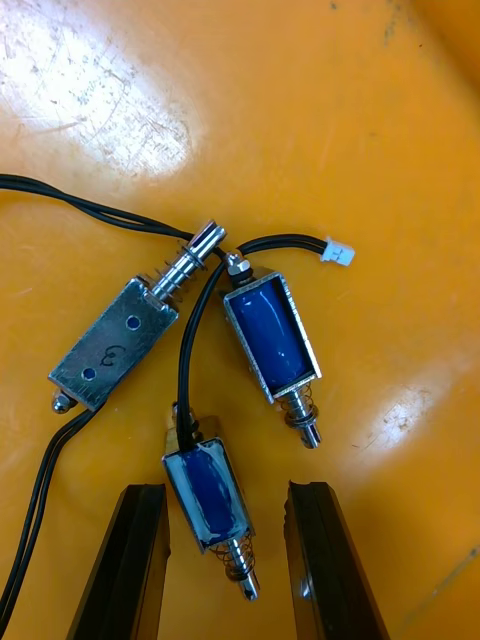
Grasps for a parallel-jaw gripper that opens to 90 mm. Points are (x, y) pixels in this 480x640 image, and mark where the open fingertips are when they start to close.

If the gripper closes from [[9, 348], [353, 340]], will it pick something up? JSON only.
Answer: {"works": true}

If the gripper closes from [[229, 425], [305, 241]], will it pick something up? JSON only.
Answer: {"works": true}

